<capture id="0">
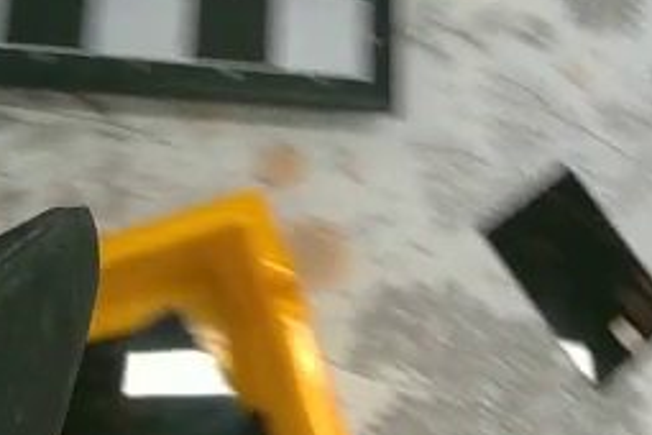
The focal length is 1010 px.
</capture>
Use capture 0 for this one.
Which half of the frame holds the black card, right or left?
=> right
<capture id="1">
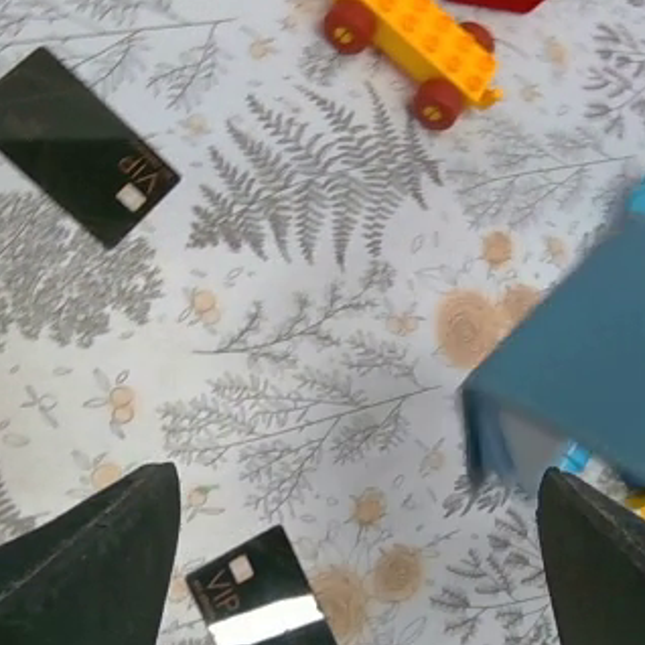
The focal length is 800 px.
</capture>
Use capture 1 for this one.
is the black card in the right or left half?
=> left
